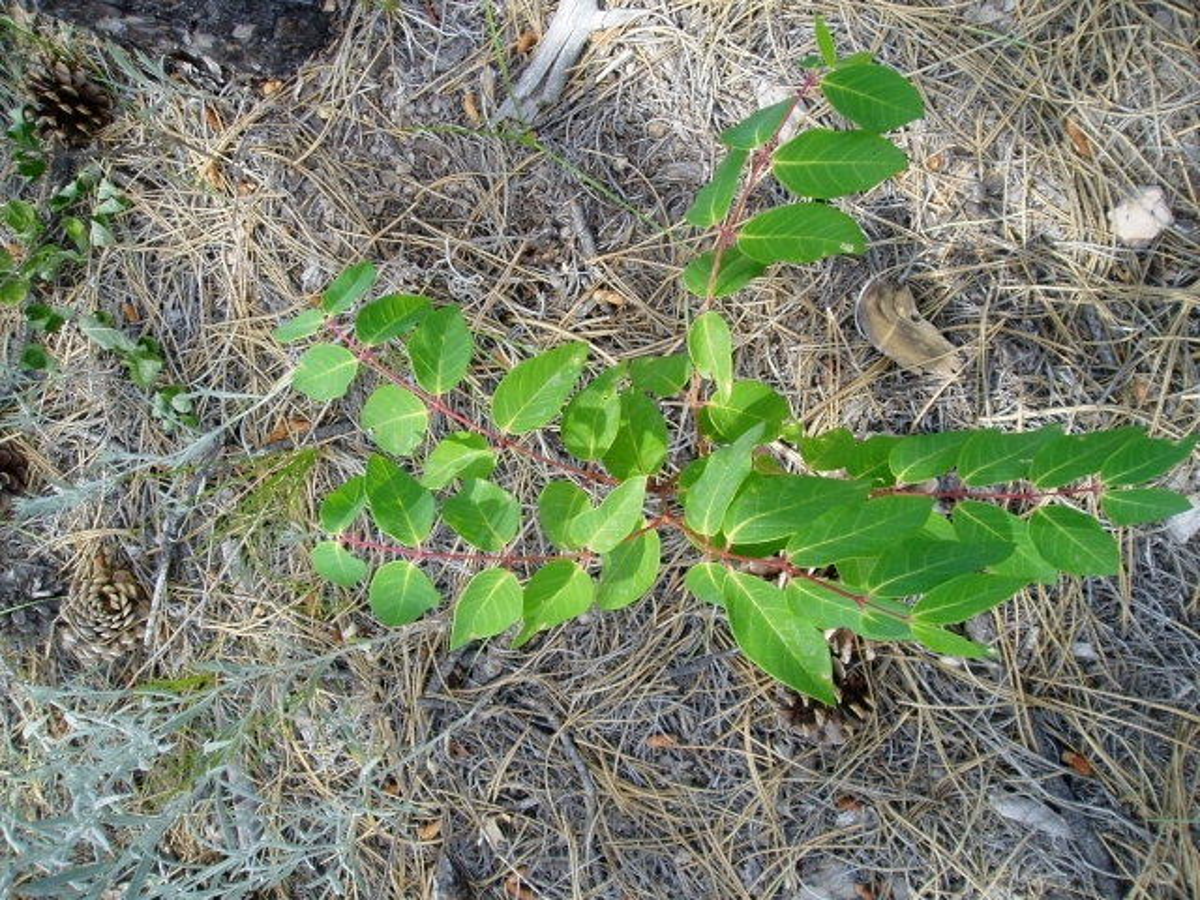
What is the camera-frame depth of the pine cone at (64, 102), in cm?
83.1
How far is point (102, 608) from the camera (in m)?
0.832
